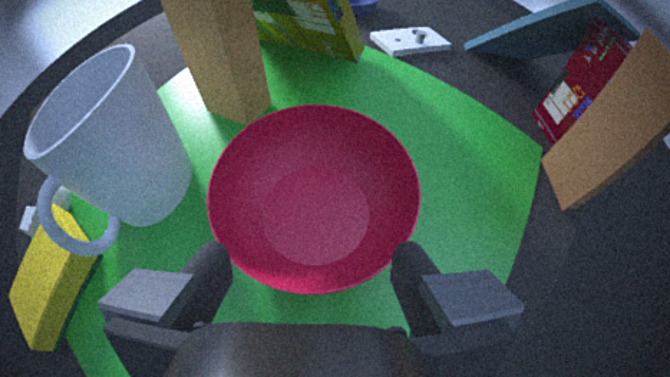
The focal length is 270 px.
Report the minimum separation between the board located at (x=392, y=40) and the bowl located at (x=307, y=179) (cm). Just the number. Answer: 15.7
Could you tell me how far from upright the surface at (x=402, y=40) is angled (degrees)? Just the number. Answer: 90
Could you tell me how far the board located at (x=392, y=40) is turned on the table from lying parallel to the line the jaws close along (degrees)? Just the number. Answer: 24
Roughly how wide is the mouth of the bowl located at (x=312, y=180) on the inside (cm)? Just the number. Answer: 11.9
